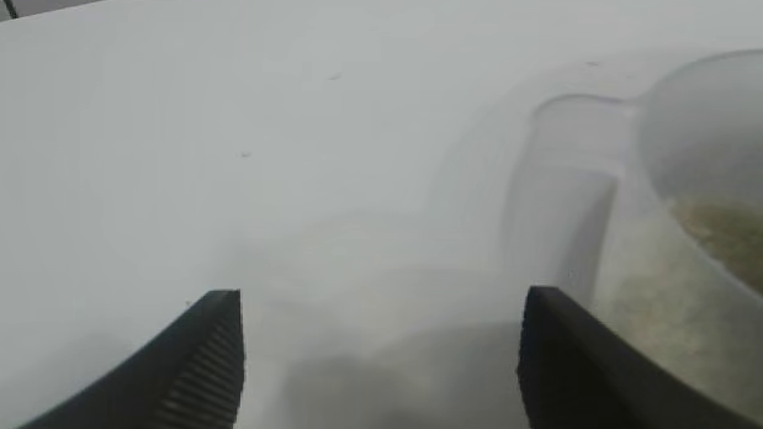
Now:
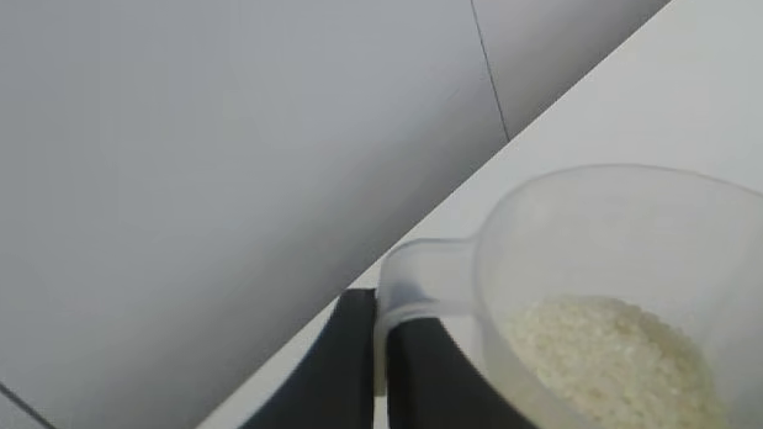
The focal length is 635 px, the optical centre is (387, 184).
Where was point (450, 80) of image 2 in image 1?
out of view
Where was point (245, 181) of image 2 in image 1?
out of view
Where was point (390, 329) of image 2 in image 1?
on the gripper
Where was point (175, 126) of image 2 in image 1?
out of view
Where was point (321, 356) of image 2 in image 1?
on the gripper
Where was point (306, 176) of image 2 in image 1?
out of view
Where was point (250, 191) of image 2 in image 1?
out of view
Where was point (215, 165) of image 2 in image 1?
out of view
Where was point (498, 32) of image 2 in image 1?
out of view
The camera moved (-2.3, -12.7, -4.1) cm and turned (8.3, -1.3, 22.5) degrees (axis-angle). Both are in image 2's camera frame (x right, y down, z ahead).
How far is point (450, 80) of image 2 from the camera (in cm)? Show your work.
In image 1: out of view, so can't triangulate
Depth by eye: about 49.2 cm
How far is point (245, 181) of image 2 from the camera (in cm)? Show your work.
In image 1: out of view, so can't triangulate
Depth by eye: about 40.2 cm
